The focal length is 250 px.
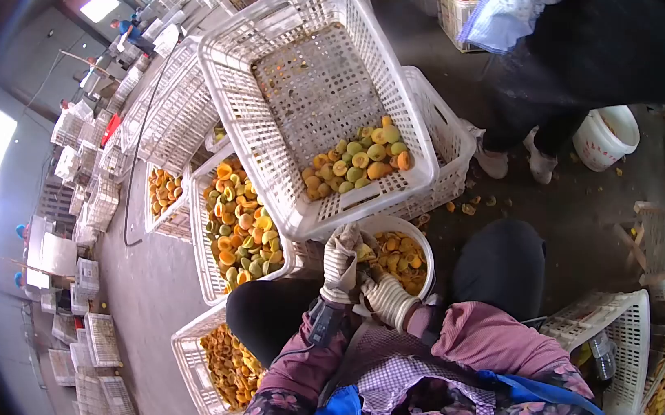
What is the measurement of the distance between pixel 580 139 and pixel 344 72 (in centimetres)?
85.3

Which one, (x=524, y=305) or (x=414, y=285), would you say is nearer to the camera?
(x=524, y=305)

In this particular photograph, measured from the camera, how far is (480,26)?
0.170m

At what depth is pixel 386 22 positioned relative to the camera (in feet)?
3.568

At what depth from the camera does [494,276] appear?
0.988ft

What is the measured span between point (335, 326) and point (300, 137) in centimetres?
56.7

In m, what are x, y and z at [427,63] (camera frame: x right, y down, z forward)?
(0.433, -0.681, 0.965)

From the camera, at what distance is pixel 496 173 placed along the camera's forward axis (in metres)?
0.669

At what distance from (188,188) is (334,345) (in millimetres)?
816

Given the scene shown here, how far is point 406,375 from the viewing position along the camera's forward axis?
312 mm

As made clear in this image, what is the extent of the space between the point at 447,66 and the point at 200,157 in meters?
1.208

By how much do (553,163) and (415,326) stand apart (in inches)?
27.44

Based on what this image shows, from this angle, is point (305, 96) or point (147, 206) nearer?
point (305, 96)

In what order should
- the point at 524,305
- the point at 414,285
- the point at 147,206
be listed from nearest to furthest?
the point at 524,305, the point at 414,285, the point at 147,206

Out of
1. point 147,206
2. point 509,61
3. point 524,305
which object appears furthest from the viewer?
point 147,206

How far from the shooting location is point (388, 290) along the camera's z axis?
359mm

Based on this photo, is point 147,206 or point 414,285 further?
point 147,206

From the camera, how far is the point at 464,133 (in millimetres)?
520

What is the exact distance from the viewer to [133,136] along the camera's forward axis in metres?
0.662

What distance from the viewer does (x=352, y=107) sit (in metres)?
0.703

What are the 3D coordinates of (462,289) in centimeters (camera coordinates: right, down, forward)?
(20.4, 12.9, 34.0)

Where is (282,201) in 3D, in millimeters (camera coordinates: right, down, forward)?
(-119, -15, 588)

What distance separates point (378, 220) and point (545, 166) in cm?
58.3
